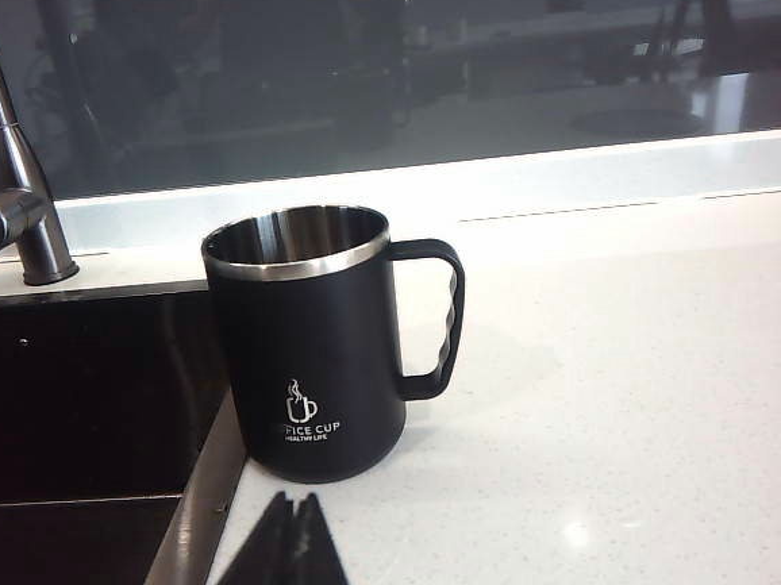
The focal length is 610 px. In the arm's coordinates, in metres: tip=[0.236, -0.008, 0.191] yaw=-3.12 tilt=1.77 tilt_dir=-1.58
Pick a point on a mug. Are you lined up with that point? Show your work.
Mug: pixel (308, 350)
Where the gripper would land if lowered vertically: below the picture
Gap right in the picture ≈ -0.017 m
Gap up in the picture ≈ 0.145 m
Picture right, in the arm's axes = (cos(yaw), sin(yaw)) = (cos(-3.12), sin(-3.12)) = (-1.000, -0.022)
Picture up, in the arm's axes = (-sin(yaw), cos(yaw)) = (0.022, -1.000)
Move = gap right × picture right + gap up × picture up = -0.017 × (-1.000, -0.022) + 0.145 × (0.022, -1.000) = (0.020, -0.145) m
Target = tip + move = (0.236, -0.008) + (0.020, -0.145) = (0.256, -0.153) m
Length of the move = √(0.020² + (-0.145)²) = 0.146 m
Lined up (within 0.02 m)? 0.146 ≥ 0.02, so no
